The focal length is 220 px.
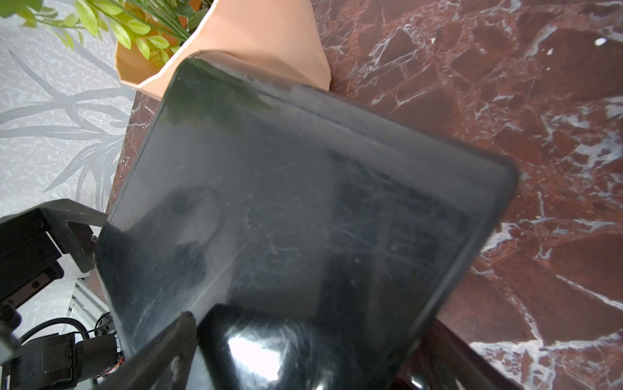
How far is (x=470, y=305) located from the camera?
195mm

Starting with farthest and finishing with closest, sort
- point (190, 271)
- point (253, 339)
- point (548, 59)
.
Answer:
point (548, 59) → point (190, 271) → point (253, 339)

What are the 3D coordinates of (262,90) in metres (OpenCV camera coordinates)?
(-0.022, -0.053, 0.118)

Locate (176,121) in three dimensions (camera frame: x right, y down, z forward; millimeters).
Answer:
(-87, -48, 149)

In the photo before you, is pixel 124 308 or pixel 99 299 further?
pixel 99 299

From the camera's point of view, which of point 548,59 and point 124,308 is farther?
point 548,59

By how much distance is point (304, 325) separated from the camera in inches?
2.94

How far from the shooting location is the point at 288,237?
86mm

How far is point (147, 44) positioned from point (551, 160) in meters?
0.394

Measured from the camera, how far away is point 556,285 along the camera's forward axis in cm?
17.3

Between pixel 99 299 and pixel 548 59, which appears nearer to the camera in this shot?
pixel 548 59

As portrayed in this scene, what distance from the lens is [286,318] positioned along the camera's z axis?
7.8 cm

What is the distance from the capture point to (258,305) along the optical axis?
0.280ft

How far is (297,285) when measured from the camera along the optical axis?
0.079m

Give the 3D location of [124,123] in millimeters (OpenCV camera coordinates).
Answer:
(-555, -211, 674)

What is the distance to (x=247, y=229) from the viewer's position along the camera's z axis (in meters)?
0.098

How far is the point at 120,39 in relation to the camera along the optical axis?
0.709 ft

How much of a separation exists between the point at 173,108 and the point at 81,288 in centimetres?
73.6

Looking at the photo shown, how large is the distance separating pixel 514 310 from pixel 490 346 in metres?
0.034

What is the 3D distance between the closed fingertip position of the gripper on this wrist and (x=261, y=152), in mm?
75

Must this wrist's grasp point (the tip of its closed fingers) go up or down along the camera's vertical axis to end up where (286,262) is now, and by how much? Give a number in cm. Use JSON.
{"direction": "up", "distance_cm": 2.7}

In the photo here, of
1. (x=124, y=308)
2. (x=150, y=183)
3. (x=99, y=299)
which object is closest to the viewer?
(x=124, y=308)

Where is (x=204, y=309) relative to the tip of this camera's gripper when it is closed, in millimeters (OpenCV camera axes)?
(-46, -3, 4)

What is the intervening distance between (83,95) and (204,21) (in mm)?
712

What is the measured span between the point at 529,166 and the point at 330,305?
233 mm

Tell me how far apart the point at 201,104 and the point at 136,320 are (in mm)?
124

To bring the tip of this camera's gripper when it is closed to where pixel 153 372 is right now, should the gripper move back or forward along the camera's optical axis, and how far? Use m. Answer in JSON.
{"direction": "back", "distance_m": 0.027}
